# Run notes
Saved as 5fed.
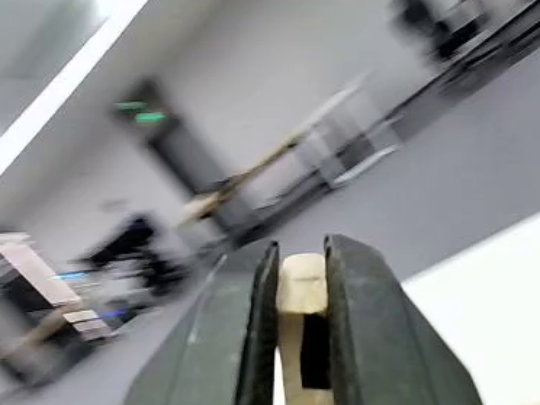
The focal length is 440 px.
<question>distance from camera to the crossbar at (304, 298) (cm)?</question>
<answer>Roughly 8.5 cm.</answer>
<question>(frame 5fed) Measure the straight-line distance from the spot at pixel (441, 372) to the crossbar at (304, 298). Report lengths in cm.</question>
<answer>Roughly 3.1 cm.</answer>
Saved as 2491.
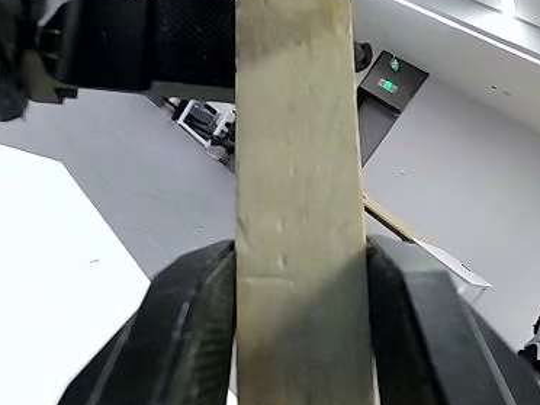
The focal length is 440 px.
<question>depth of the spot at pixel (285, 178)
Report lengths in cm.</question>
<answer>Roughly 9.7 cm.</answer>
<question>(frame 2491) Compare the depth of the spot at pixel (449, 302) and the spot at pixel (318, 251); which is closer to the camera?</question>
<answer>The spot at pixel (449, 302).</answer>
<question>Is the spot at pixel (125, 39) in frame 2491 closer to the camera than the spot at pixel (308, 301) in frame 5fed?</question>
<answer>Nope.</answer>
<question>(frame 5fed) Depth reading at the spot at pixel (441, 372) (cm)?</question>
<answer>Roughly 6.0 cm.</answer>
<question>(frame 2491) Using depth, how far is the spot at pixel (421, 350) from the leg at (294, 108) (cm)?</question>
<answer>Roughly 6.3 cm.</answer>
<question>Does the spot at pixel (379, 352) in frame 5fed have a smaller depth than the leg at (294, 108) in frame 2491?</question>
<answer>Yep.</answer>
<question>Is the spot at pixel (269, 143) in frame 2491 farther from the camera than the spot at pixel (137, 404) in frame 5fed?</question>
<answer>Yep.</answer>
